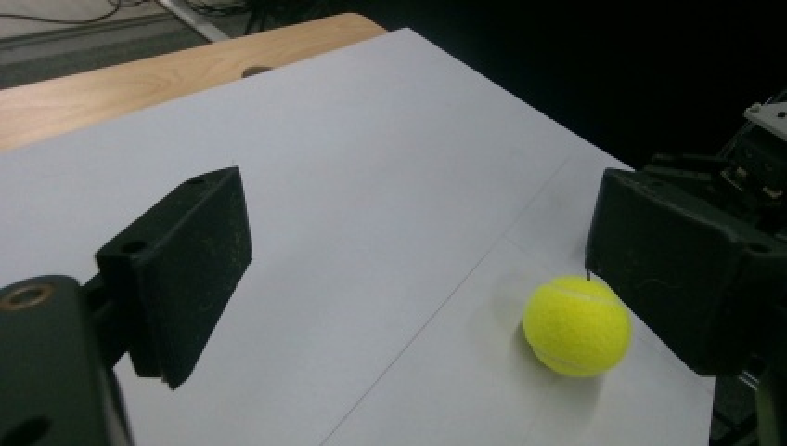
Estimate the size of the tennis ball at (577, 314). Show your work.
Actual size: about 6.3 cm
Edge pixels: (577, 277), (577, 376)
Apparent size = 376 - 277 = 99 px
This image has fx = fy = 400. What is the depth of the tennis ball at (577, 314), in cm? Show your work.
Distance = focal length * actual size / apparent size = 400 * 6.3 / 99 = 25.5 cm
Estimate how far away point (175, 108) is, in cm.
35.2
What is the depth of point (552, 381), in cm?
28.3
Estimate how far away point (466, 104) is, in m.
0.508
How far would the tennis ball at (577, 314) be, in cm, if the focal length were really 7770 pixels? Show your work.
Distance = focal length * actual size / apparent size = 7770 * 6.3 / 99 = 494.5 cm
